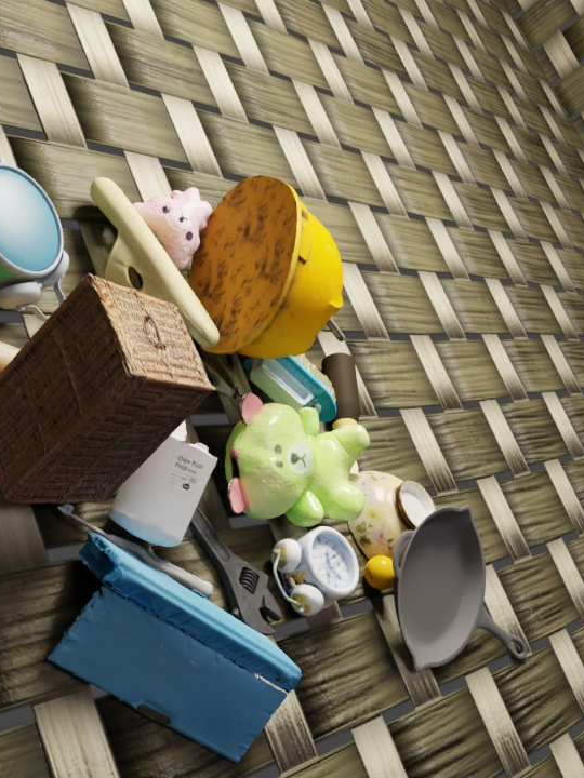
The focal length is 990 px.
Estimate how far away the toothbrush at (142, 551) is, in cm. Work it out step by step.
Opposite edges: (57, 507), (213, 593)
True size parallel to the image plane ≈ 17.2 cm
Size in pixels = √((213 - 57)² + (593 - 507)²) = 178 px
Distance = focal length × true size / size in pixels = 990 × 17.2 / 178 = 95.7 cm
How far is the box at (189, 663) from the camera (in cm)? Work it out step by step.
Opposite edges: (79, 554), (298, 682)
True size parallel to the image plane ≈ 23.6 cm
Size in pixels = √((298 - 79)² + (682 - 554)²) = 254 px
Distance = focal length × true size / size in pixels = 990 × 23.6 / 254 = 92.0 cm
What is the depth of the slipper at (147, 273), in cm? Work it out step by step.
Opposite edges: (93, 181), (211, 348)
True size parallel to the image plane ≈ 23.1 cm
Size in pixels = √((211 - 93)² + (348 - 181)²) = 204 px
Distance = focal length × true size / size in pixels = 990 × 23.1 / 204 = 112.1 cm
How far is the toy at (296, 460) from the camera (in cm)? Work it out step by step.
Opposite edges: (225, 446), (368, 445)
True size parallel to the image plane ≈ 16.2 cm
Size in pixels = √((368 - 225)² + (446 - 445)²) = 143 px
Distance = focal length × true size / size in pixels = 990 × 16.2 / 143 = 112.2 cm
